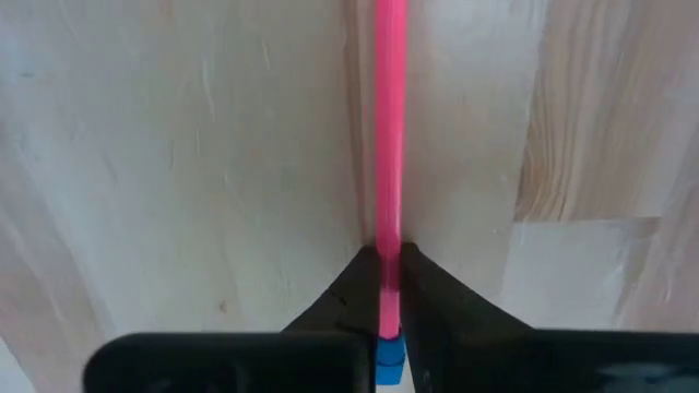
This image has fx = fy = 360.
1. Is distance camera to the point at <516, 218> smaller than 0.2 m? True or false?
True
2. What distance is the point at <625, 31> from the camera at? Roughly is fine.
0.08 m
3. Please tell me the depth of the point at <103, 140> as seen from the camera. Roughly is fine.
0.09 m
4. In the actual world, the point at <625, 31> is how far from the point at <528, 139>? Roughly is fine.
0.03 m
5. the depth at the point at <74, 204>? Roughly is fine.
0.10 m
